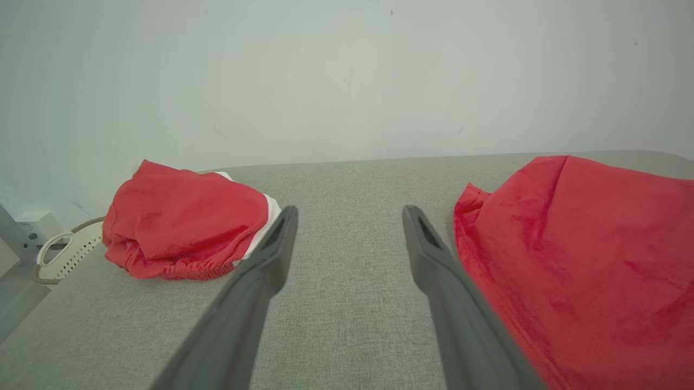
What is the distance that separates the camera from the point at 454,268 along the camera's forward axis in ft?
0.25

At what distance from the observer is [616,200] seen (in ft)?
0.86

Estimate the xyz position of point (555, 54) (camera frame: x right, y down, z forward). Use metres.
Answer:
(0.450, -0.287, 0.552)

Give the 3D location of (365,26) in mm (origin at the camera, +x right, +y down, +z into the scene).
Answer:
(38, -318, 518)

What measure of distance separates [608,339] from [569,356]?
0.150 feet

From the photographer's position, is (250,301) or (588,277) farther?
(588,277)

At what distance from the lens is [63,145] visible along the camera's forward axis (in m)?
0.61

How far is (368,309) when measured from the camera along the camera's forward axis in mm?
218

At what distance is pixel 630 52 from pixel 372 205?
0.72m

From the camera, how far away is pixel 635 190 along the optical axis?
0.884ft

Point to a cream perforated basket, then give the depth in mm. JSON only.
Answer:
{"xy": [65, 254], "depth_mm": 605}

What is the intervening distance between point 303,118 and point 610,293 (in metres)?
0.56

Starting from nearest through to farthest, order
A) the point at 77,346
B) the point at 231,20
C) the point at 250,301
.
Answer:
the point at 250,301
the point at 77,346
the point at 231,20

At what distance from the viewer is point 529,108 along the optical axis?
60.7 cm

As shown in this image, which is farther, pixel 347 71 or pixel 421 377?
pixel 347 71

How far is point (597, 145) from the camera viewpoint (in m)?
0.66

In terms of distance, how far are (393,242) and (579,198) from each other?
0.20 meters

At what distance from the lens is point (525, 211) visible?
27.2 centimetres
